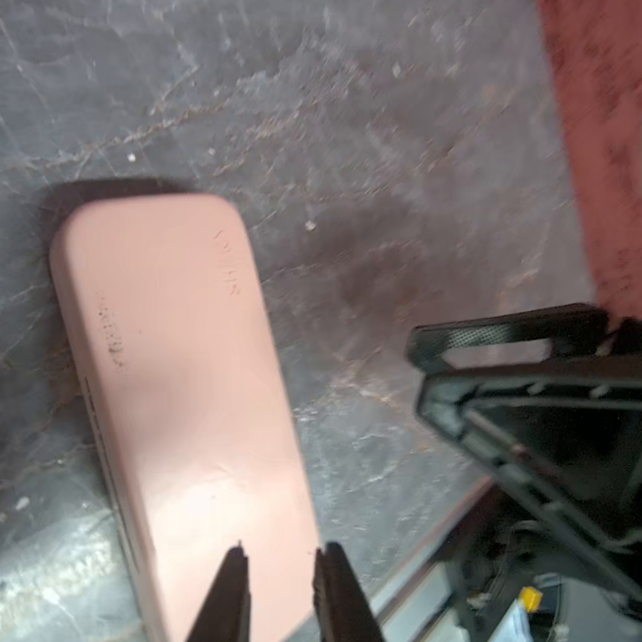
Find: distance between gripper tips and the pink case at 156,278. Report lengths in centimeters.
9

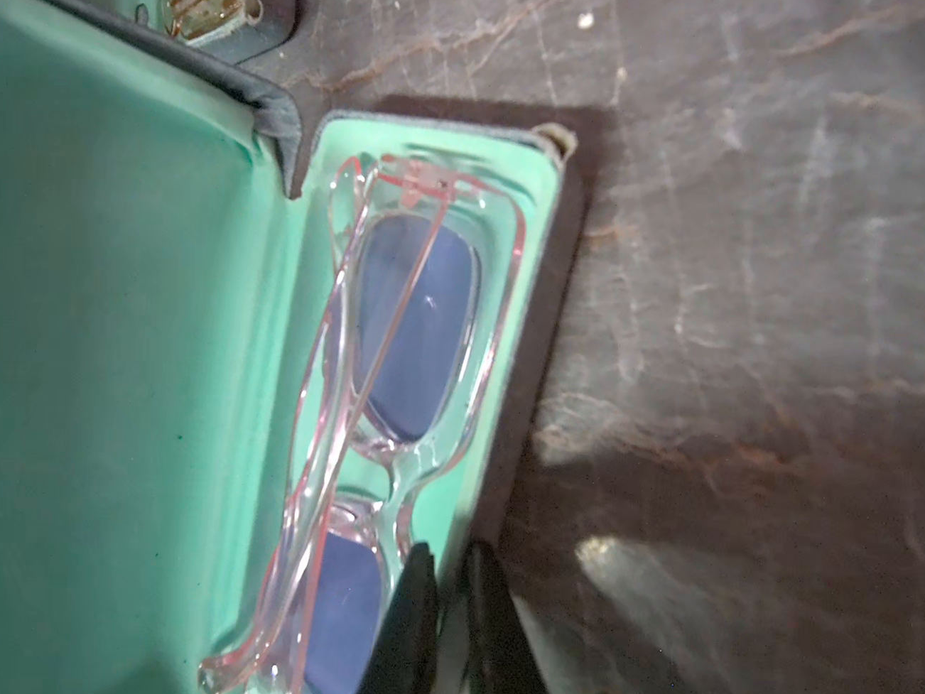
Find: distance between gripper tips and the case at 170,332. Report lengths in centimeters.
8

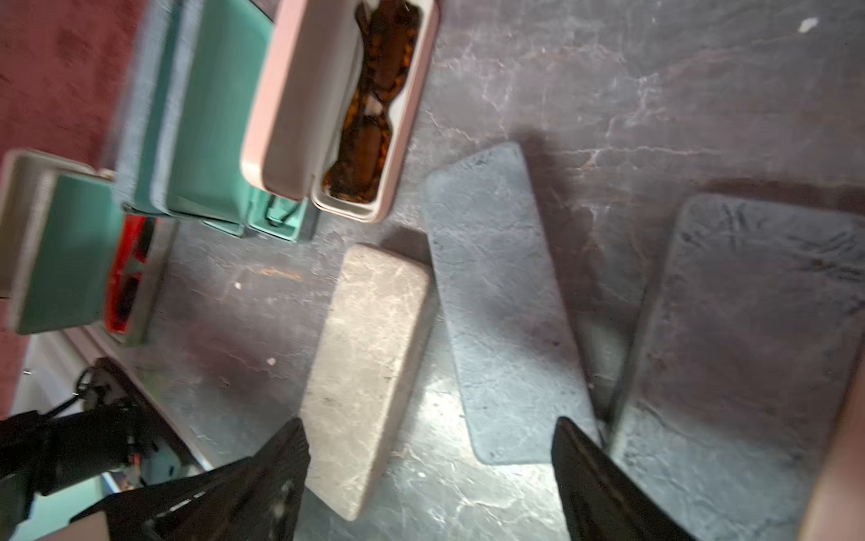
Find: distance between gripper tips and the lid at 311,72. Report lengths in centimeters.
21

